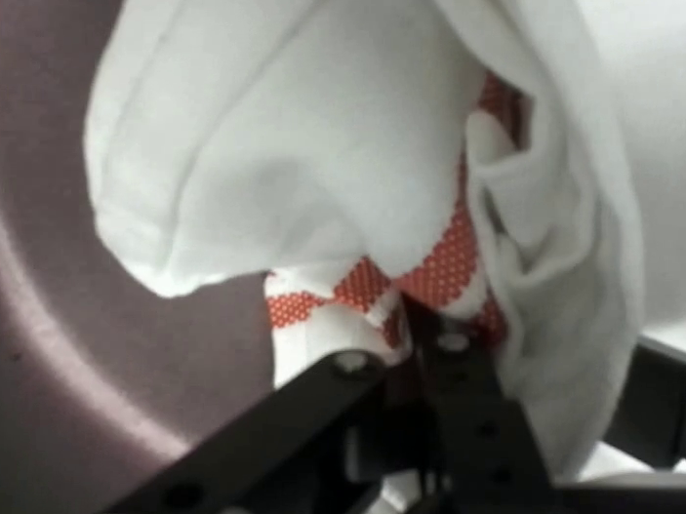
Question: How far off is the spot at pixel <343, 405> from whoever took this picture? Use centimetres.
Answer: ~11.1 cm

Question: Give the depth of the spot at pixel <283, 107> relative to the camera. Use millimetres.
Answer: ~131 mm

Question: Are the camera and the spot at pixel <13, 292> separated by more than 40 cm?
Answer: No

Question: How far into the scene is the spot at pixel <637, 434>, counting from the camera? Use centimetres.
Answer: ~13.2 cm

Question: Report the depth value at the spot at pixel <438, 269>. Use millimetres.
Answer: ~133 mm

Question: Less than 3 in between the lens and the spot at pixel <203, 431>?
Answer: No

